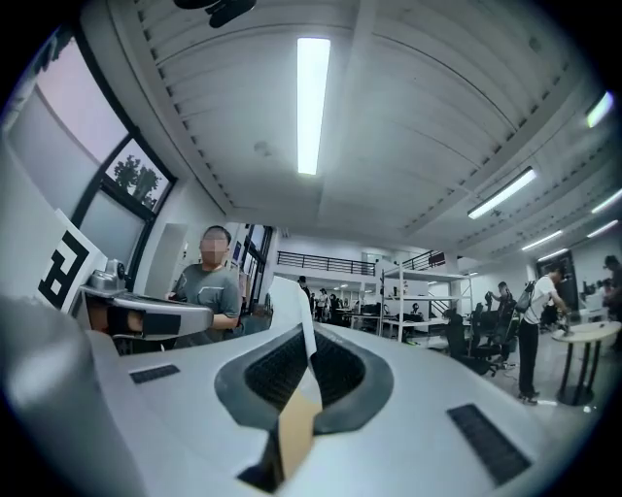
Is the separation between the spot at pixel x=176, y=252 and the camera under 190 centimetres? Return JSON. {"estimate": true}
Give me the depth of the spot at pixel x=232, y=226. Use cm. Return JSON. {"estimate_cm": 302.0}
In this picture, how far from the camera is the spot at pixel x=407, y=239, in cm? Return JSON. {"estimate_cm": 278.8}
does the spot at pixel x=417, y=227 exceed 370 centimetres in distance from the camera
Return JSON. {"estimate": false}
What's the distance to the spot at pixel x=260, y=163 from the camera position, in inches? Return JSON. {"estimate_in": 67.0}
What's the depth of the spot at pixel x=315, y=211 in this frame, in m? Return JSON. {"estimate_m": 2.624}
